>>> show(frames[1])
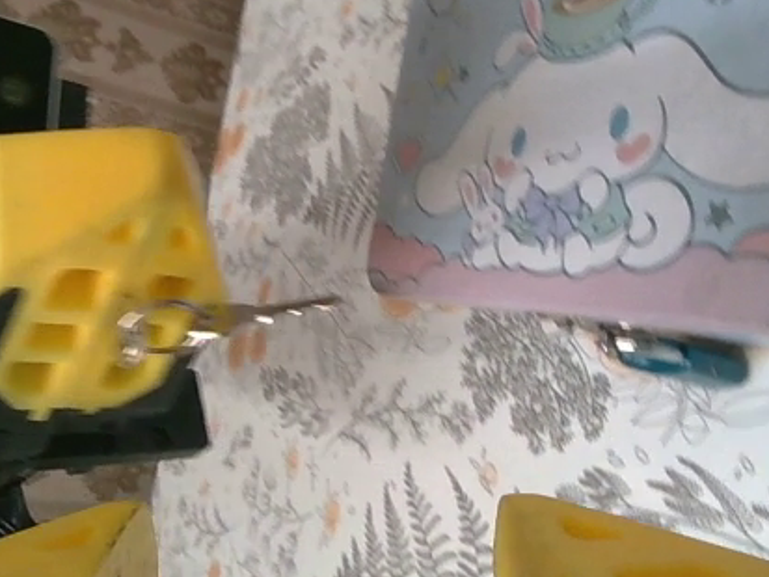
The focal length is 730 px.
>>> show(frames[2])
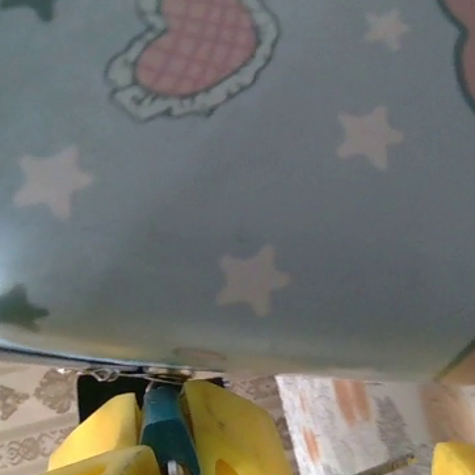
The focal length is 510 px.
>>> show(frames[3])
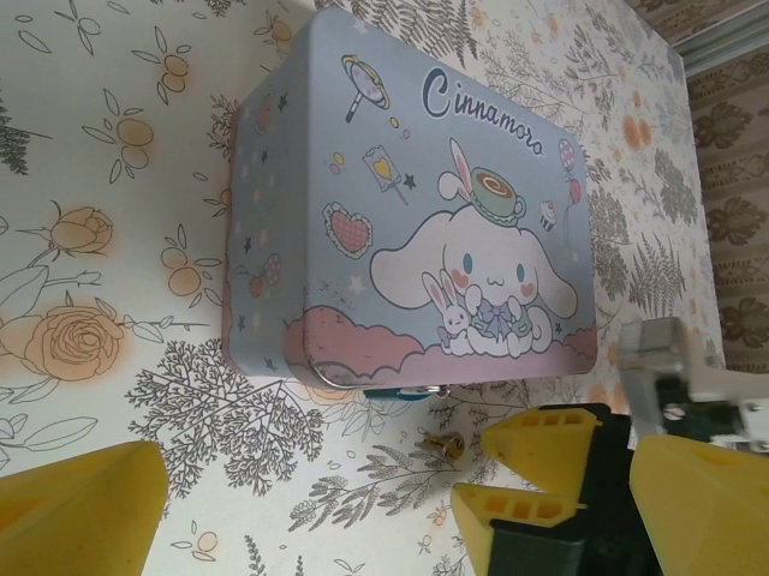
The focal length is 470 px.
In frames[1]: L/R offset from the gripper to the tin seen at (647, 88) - 0.08m right
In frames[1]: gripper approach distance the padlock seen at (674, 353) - 0.10m
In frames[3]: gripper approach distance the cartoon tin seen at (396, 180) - 0.10m
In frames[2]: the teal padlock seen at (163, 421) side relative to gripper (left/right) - left
